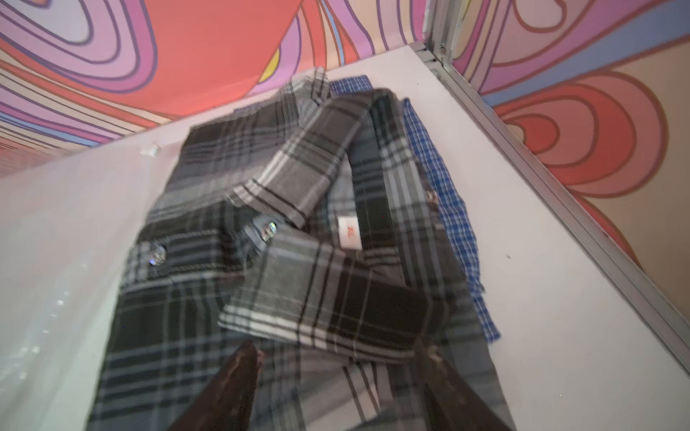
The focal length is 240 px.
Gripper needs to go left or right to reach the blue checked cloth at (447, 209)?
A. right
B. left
A
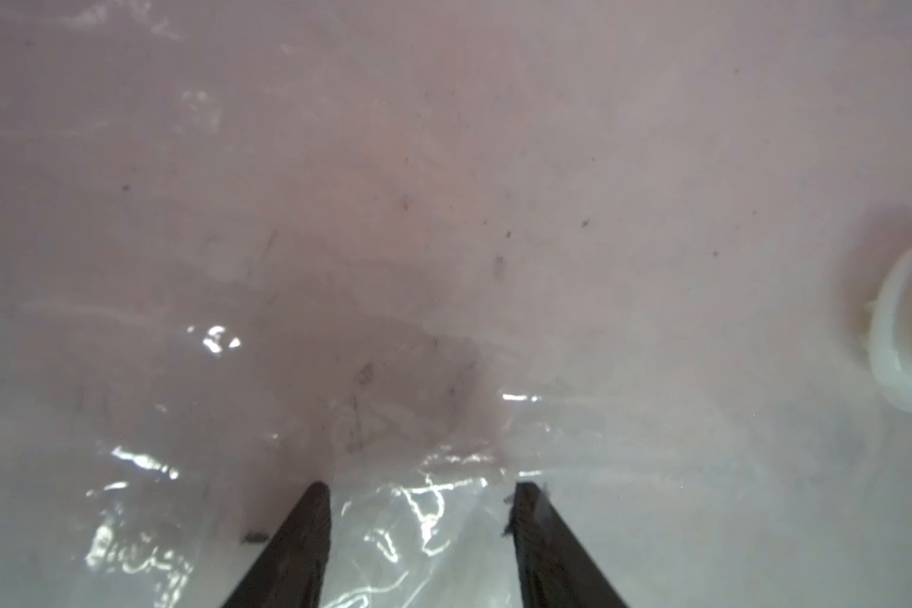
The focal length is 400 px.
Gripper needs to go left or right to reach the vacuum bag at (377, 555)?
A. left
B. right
A
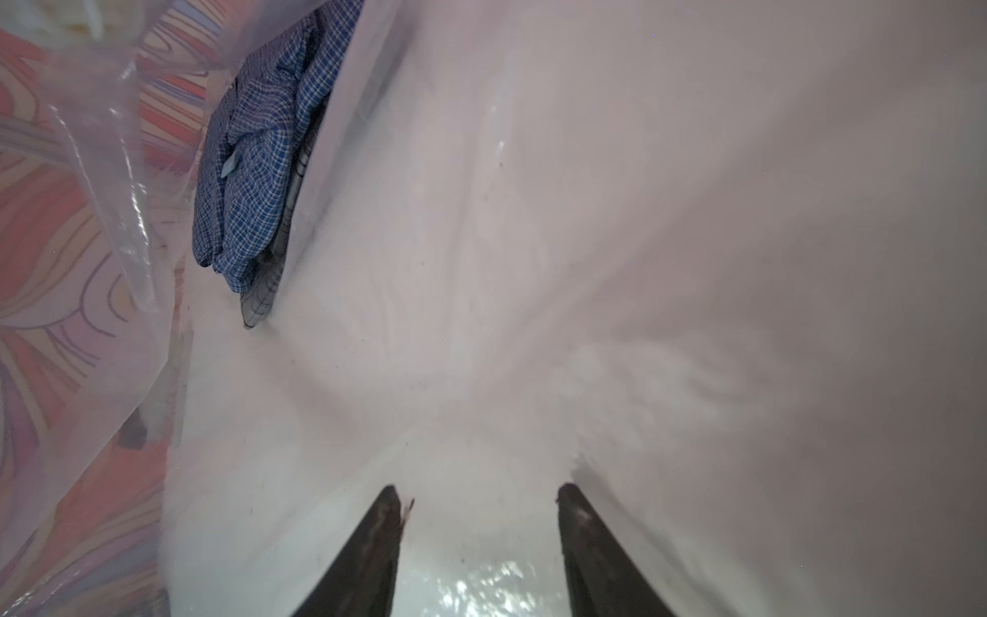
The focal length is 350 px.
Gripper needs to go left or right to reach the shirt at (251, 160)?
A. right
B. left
B
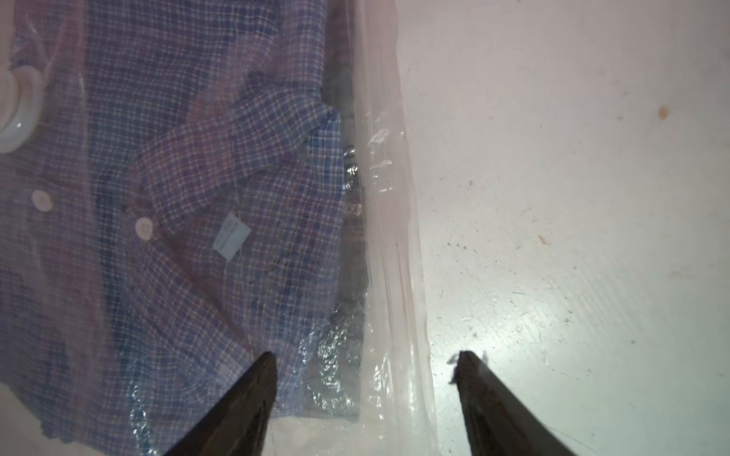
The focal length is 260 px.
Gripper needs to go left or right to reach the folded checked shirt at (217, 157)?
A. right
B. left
B
